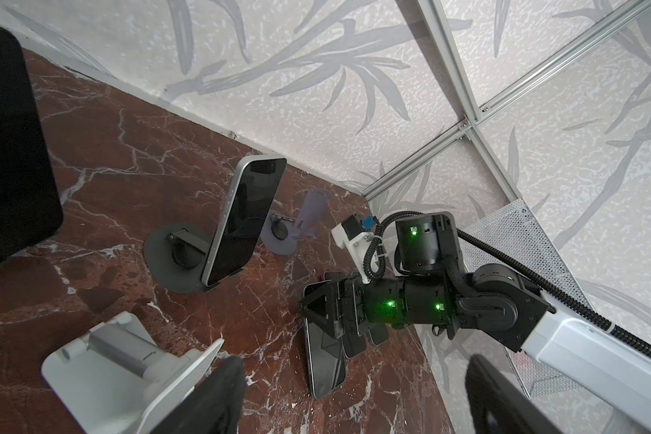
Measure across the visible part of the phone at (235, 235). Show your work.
True span ≈ 14.7 cm
Edges: (219, 281), (265, 154)
Span in pixels = √((265 - 219)² + (281 - 154)²) = 135 px
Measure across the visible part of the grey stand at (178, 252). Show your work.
True span ≈ 8.3 cm
Edges: (174, 222), (184, 293)
Span in pixels = √((184 - 174)² + (293 - 222)²) = 72 px
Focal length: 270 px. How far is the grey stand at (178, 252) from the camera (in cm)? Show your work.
Depth = focal length × true span / span in pixels = 270 × 8.3 / 72 = 31.1 cm
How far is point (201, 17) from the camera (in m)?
0.367
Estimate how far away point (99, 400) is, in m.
0.214
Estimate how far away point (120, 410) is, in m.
0.221
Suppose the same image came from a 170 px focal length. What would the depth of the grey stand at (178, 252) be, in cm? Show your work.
Depth = focal length × true span / span in pixels = 170 × 8.3 / 72 = 19.6 cm
